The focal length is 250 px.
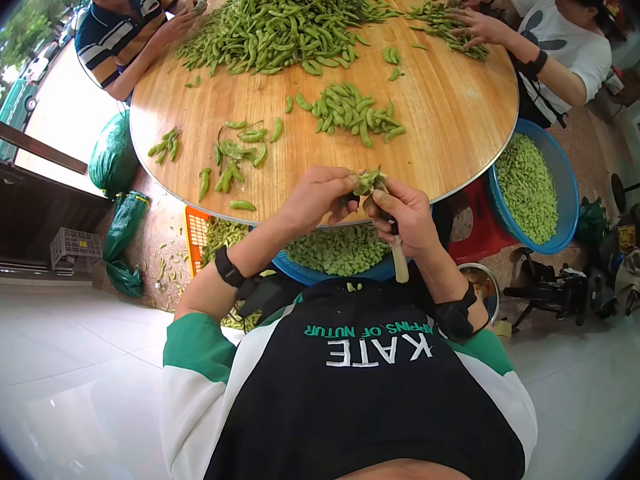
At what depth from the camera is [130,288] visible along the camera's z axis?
1.124m

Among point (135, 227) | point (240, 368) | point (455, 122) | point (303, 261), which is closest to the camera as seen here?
point (240, 368)

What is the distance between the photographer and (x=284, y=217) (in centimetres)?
29.0

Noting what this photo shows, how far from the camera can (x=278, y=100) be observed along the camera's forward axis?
1.423 feet

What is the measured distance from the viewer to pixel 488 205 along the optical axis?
64.8cm

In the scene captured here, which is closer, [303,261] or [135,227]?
[303,261]

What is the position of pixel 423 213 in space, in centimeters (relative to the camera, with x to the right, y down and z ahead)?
(13.1, -3.3, 29.1)

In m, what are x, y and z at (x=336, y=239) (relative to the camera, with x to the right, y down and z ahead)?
(0.040, -0.001, 0.603)

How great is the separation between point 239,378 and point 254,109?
0.467 m

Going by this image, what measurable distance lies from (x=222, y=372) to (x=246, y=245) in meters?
0.161

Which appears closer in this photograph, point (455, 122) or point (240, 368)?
point (240, 368)

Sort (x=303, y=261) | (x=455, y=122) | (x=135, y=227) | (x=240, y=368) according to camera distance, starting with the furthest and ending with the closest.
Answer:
(x=135, y=227), (x=303, y=261), (x=455, y=122), (x=240, y=368)

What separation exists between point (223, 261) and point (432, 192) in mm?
352

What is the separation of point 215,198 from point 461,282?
17.28 inches

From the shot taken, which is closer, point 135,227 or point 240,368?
point 240,368

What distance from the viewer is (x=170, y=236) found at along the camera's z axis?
1271 millimetres

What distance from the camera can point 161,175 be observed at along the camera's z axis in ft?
1.445

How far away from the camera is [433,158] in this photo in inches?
15.57

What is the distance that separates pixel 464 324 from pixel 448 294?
0.054 metres

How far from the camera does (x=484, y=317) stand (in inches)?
12.93

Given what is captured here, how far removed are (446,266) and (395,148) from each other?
227mm

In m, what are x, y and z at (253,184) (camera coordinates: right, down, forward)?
(-0.118, -0.098, 0.419)

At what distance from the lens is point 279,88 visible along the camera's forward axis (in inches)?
17.21
